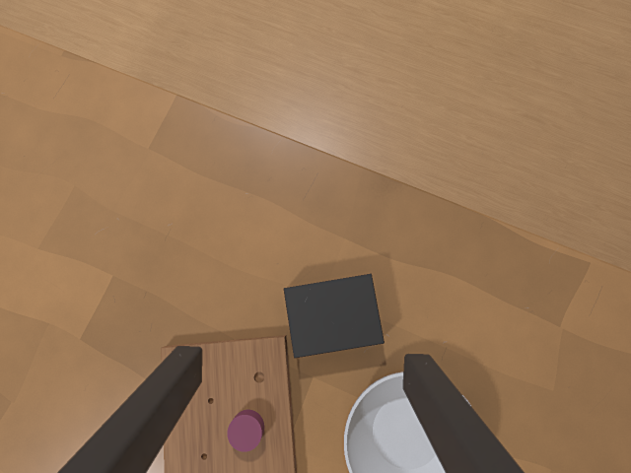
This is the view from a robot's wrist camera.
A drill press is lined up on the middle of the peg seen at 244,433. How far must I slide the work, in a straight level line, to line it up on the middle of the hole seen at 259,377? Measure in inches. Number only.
1.5
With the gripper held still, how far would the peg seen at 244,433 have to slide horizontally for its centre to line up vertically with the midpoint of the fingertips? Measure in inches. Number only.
3.5
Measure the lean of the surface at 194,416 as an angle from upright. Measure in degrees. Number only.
90
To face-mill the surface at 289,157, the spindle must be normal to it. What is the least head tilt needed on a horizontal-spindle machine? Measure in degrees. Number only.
90
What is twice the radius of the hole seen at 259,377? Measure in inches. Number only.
0.3
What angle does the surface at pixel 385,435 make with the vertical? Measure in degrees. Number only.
90
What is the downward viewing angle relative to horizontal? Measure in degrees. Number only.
82
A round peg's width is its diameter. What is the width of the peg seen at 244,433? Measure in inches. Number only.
1.0
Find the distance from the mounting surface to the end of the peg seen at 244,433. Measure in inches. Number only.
0.5
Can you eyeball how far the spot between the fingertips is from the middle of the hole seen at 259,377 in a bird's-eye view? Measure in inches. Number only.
2.2
